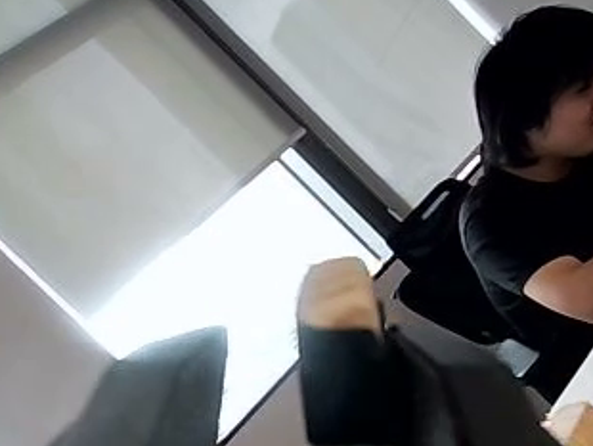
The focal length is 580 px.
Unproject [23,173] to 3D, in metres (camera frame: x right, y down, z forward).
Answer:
(-0.869, -0.152, 1.898)

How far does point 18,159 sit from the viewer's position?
190.9cm

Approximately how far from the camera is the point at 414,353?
77 mm

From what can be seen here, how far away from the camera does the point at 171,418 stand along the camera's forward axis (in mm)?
69

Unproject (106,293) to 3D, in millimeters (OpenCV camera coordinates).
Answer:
(-605, 225, 1826)

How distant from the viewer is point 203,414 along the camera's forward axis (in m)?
0.08

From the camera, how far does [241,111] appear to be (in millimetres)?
2250

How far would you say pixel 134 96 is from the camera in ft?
6.98

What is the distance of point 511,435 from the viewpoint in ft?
0.21

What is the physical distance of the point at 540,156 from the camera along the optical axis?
3.618 feet

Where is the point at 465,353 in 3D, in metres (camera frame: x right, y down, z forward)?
(0.023, 0.018, 0.077)

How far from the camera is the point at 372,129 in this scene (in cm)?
243.3
